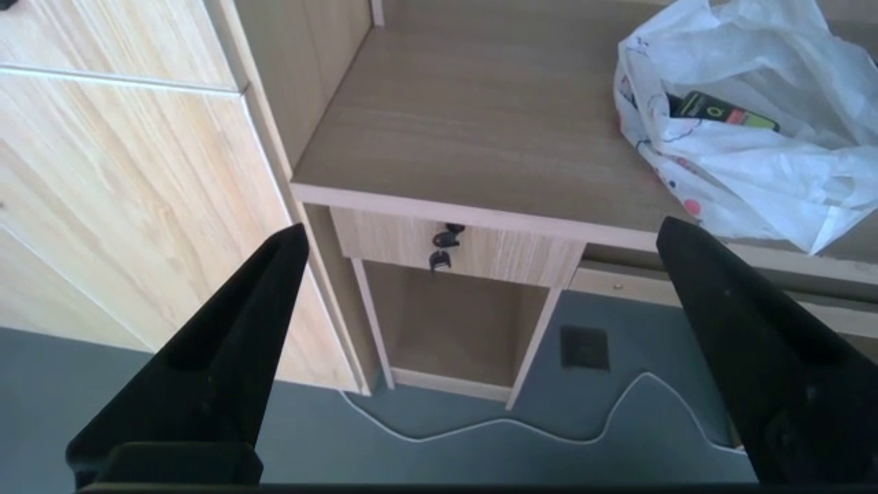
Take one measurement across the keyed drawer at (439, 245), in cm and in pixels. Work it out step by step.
True size ≈ 28.5 cm
Edges: (336, 231), (576, 265)
Size in pixels = √((576 - 336)² + (265 - 231)²) = 242 px
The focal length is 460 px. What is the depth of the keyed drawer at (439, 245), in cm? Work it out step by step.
Distance from the camera = focal length × true size / size in pixels = 460 × 28.5 / 242 = 54.2 cm
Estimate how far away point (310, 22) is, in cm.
46.6
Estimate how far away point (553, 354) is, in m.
1.094
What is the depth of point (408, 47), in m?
0.617
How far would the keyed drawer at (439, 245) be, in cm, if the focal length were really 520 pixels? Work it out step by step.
Distance from the camera = focal length × true size / size in pixels = 520 × 28.5 / 242 = 61.2 cm
